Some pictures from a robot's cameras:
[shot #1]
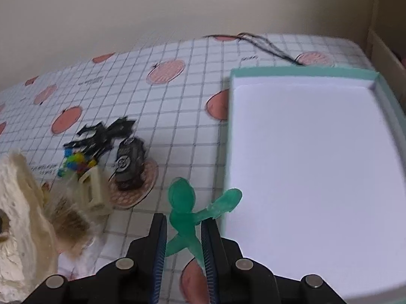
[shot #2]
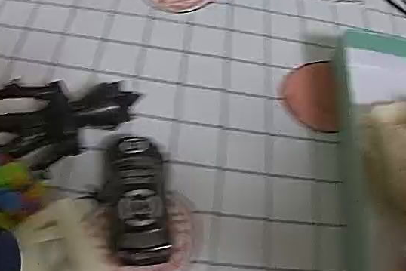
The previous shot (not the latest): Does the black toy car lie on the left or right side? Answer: left
